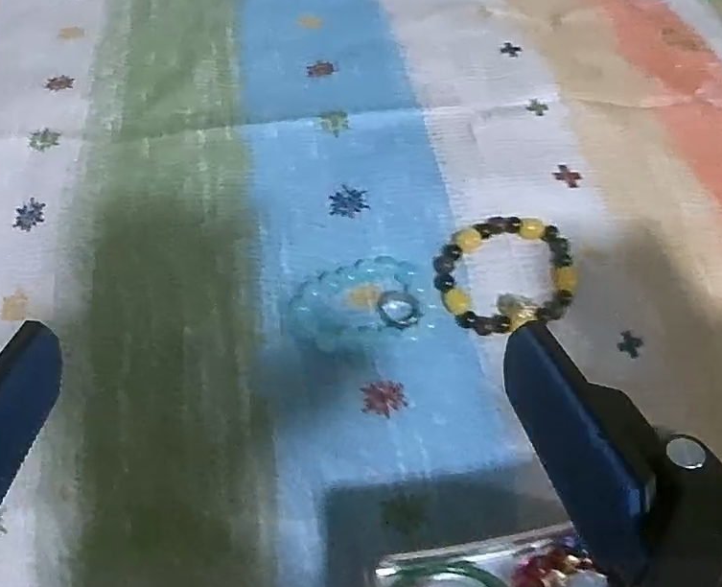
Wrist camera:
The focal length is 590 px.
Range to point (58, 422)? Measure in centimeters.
25.3
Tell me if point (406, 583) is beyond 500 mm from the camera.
No
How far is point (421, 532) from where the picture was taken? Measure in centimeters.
25.8
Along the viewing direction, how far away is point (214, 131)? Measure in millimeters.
352
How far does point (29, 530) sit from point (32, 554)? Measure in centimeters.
1.2
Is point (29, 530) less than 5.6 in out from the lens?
No
